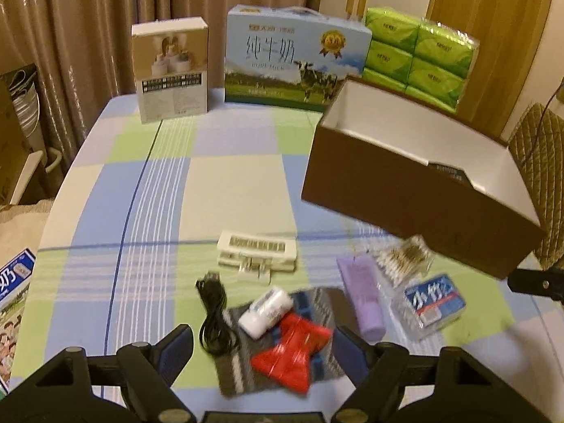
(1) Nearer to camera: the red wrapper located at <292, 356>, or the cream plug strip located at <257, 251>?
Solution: The red wrapper
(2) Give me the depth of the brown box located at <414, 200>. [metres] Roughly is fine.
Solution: 0.33 metres
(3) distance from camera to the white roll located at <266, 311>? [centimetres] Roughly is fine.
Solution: 26 centimetres
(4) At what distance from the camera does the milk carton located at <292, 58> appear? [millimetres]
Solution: 489 millimetres
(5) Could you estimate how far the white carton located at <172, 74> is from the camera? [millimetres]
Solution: 451 millimetres
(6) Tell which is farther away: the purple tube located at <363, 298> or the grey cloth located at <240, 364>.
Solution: The purple tube
